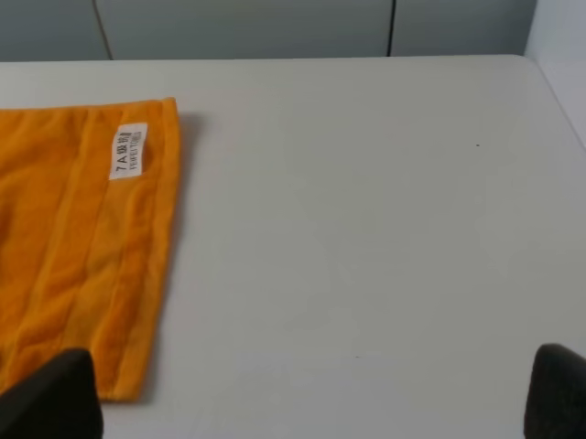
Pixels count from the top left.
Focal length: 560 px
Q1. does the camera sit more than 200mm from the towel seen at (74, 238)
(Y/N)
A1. Y

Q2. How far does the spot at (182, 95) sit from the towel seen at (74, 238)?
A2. 200mm

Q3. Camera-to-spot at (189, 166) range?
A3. 505mm

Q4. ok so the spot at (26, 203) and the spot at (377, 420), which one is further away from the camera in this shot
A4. the spot at (26, 203)

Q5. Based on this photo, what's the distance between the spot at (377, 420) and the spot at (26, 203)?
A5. 330mm

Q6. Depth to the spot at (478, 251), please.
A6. 456mm

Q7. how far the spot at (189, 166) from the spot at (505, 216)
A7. 280mm

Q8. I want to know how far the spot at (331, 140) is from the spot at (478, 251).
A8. 172mm

